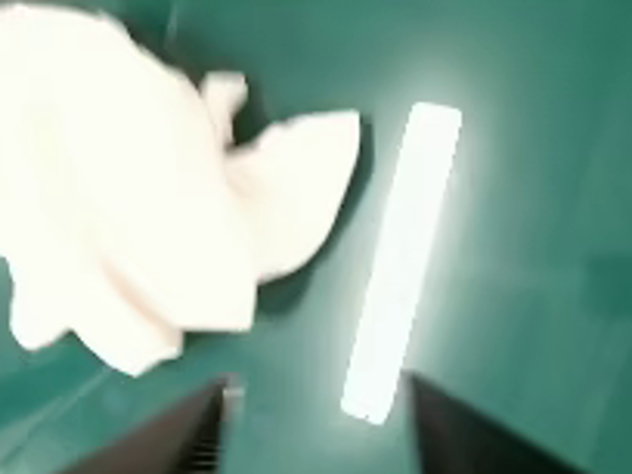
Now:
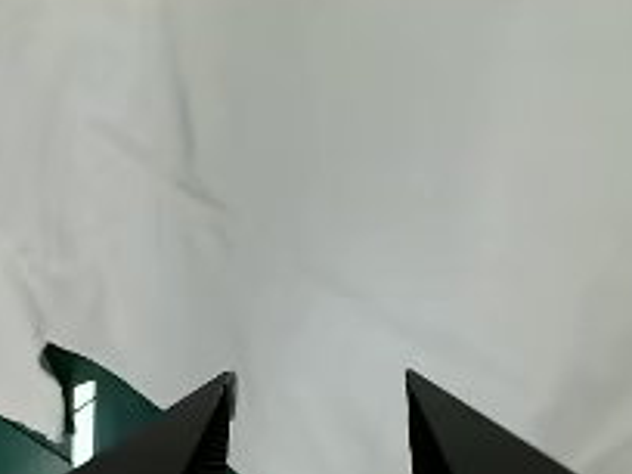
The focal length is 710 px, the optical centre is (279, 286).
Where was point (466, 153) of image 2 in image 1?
[471, 255]
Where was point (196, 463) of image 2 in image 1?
on the gripper
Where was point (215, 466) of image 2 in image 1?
on the gripper
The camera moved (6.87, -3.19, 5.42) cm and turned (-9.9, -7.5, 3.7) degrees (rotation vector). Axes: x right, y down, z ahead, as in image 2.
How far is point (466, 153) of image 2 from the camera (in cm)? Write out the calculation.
Same point in image 1: (471, 255)
Lens distortion: small
Without the rotation = (471, 255) rotated by (9.9, 7.5, -3.7) degrees = (575, 109)
Disparity in x = 575 − 466 = 109 px
Pixels from centre = 575 − 279 = 296 px
Depth = (focal length × move right − pixels from centre × move ahead) ÷ disparity = (710 × 6.87 − 296 × 5.42) ÷ 109 = (4877.7 − 1604.32) ÷ 109 = 3273.38 ÷ 109 = 30.0 cm
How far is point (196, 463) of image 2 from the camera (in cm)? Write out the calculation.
Same point in image 1: it moves with the camera, so can't triangulate
Estimated depth ≈ 13.3 cm
